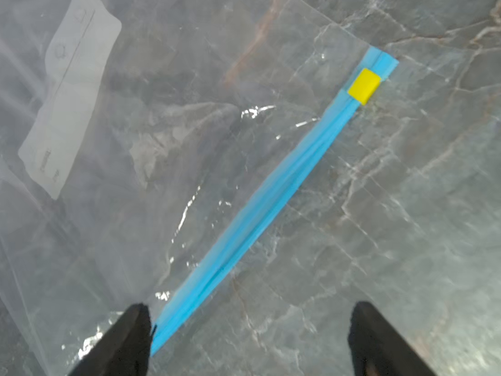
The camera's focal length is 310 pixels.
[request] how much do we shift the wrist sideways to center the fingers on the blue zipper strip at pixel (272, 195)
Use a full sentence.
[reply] The side-to-side move that centers the gripper on the blue zipper strip at pixel (272, 195) is 1.5 centimeters to the right.
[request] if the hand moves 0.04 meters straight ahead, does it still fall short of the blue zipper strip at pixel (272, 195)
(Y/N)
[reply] Y.
